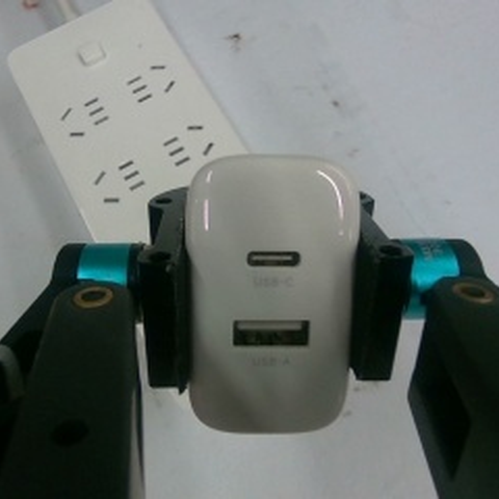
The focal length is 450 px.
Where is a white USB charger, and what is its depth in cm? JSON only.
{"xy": [273, 290], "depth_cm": 9.3}
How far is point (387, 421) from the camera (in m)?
0.213
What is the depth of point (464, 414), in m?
0.066
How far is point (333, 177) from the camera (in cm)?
9.2
